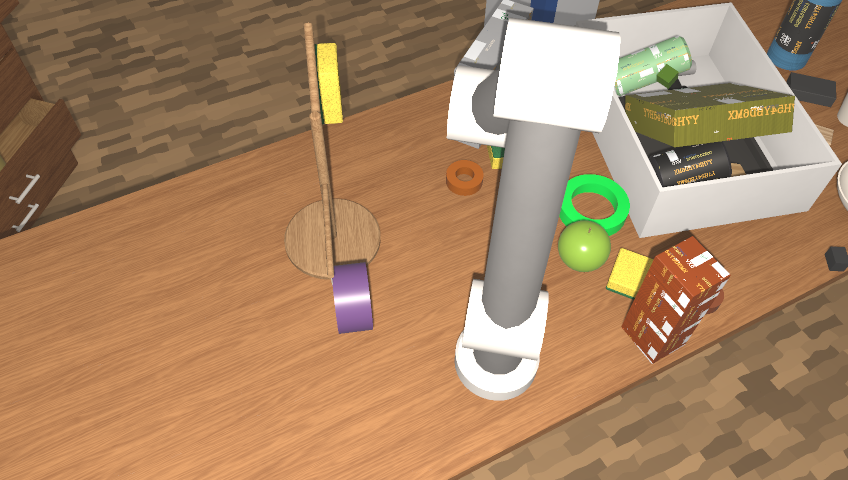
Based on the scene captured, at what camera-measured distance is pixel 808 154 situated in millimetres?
1218

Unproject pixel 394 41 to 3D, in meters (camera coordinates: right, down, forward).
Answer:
(-0.112, -0.755, 2.834)

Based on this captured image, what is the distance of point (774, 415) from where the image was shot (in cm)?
199.5

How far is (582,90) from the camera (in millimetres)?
641

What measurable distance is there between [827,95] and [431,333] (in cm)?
88.3

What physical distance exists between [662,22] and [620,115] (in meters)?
0.282

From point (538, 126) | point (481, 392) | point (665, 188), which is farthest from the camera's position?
point (665, 188)

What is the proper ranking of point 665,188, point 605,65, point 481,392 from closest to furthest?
point 605,65 < point 481,392 < point 665,188

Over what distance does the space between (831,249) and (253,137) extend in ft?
6.125

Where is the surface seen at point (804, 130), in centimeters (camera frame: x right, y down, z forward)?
(62.2, -17.9, 121.8)

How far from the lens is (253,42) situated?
281.8 cm

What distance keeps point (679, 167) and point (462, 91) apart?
0.457 metres

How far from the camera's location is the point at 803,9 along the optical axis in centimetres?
135.2

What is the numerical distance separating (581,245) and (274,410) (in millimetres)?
507

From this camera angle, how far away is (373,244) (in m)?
1.181

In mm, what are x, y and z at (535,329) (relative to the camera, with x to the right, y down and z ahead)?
(139, 111, 926)

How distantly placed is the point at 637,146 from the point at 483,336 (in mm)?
439

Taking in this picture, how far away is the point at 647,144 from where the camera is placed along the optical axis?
132.5 cm

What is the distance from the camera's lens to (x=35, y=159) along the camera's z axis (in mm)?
2123

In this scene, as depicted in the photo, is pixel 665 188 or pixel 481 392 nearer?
pixel 481 392

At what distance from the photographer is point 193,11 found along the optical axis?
9.567ft

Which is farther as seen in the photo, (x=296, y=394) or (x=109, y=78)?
(x=109, y=78)
